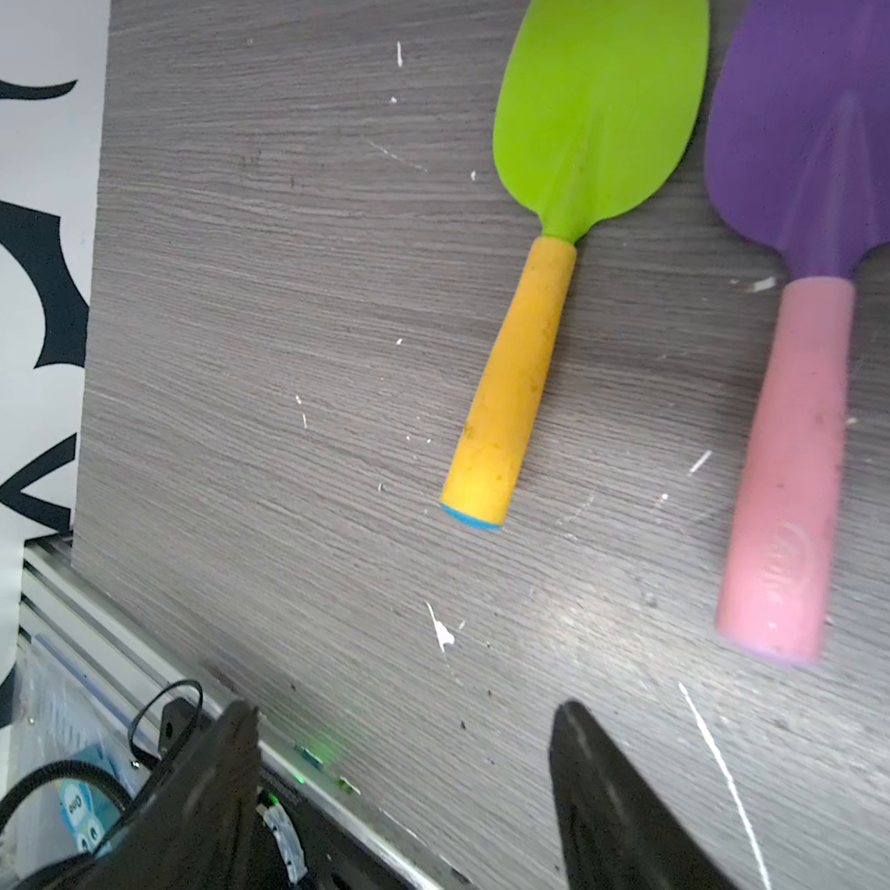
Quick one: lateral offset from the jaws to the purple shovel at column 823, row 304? The off-center distance of the purple shovel at column 823, row 304 from the gripper centerline is 11 cm right.
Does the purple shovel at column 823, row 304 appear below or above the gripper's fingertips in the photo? The purple shovel at column 823, row 304 appears above the gripper's fingertips in the photo.
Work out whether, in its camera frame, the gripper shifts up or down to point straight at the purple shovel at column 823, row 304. To aim directly at the purple shovel at column 823, row 304, the end effector must shift, in its own camera frame, up.
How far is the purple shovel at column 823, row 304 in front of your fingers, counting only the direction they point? Along the gripper's pointing direction, the purple shovel at column 823, row 304 lies ahead of the fingertips by 8 cm.
